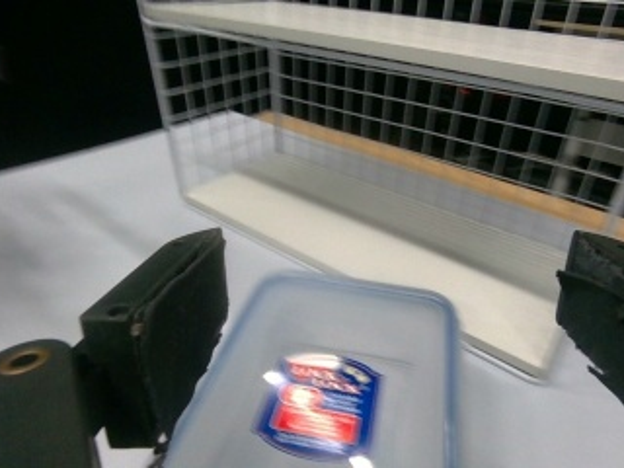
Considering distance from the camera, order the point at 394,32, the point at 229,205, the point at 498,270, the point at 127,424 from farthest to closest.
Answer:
the point at 229,205, the point at 498,270, the point at 394,32, the point at 127,424

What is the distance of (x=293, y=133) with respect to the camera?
0.655 m

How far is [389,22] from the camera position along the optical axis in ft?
1.102

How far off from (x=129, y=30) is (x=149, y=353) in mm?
707

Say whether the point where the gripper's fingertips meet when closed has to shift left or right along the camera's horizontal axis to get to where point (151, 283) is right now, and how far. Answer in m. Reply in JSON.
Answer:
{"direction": "left", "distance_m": 0.045}

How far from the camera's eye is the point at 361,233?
0.414 meters

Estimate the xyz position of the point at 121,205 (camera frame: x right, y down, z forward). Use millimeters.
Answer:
(-208, -31, 487)

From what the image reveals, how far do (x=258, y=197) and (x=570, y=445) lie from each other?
1.179ft

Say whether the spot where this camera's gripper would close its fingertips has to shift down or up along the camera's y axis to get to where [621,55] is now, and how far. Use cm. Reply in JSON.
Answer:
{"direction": "up", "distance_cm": 11.4}

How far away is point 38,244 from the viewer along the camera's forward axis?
0.425 meters

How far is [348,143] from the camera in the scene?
62.0 centimetres

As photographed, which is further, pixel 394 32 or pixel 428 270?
pixel 428 270

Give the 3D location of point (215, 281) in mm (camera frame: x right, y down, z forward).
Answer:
(-20, 10, 91)

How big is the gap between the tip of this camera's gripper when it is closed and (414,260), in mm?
273

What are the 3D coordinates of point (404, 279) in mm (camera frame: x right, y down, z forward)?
(78, 39, 352)

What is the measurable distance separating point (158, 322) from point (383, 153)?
0.559 metres

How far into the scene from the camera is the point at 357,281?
26.8 centimetres

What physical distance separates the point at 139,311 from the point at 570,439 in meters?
0.278

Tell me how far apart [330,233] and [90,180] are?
322 millimetres

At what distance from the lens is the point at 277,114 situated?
559mm

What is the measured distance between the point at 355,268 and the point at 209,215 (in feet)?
0.604

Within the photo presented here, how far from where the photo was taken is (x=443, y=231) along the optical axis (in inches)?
16.30

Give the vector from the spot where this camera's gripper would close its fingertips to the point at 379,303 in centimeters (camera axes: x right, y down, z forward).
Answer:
(2.2, 3.6, 14.5)

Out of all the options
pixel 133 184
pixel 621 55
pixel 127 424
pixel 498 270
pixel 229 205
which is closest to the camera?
pixel 127 424

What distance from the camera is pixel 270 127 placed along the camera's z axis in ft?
2.219

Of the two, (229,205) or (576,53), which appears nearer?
(576,53)
